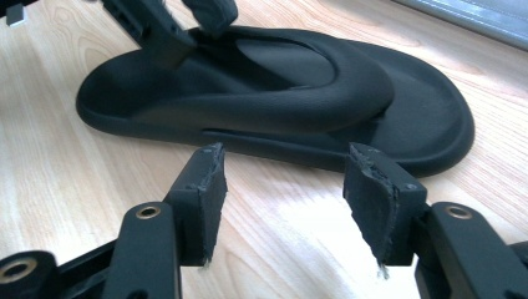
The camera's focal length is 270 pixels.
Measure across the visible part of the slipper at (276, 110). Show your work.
Real size: about 8.4 cm
Endpoints: (268, 157), (290, 29)
Apparent size = sqrt((290 - 268)^2 + (157 - 29)^2) = 130 px
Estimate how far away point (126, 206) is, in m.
0.185
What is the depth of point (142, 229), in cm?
6.1
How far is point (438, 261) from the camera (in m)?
0.063
